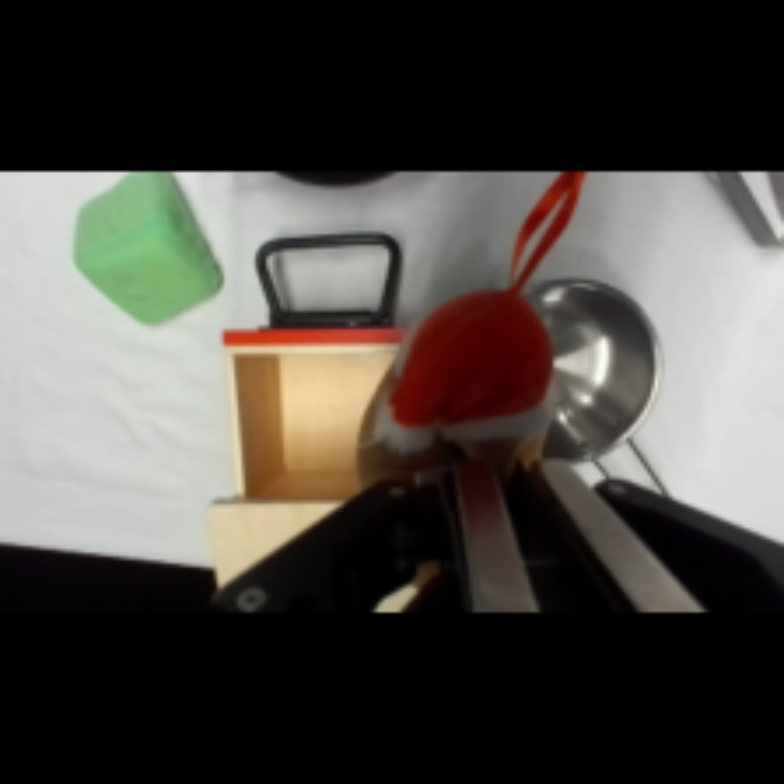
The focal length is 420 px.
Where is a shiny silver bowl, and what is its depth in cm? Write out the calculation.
Pixel: (607, 351)
Opposite edges: (591, 281), (609, 448)
Span in pixels = √((609 - 591)² + (448 - 281)²) = 168 px
Actual span ≈ 12.1 cm
Depth = focal length × actual span / span in pixels = 420 × 12.1 / 168 = 30.2 cm
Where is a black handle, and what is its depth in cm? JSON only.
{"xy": [386, 316], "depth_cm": 29.9}
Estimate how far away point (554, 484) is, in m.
0.102
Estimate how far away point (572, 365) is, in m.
0.326
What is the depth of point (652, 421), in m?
0.347
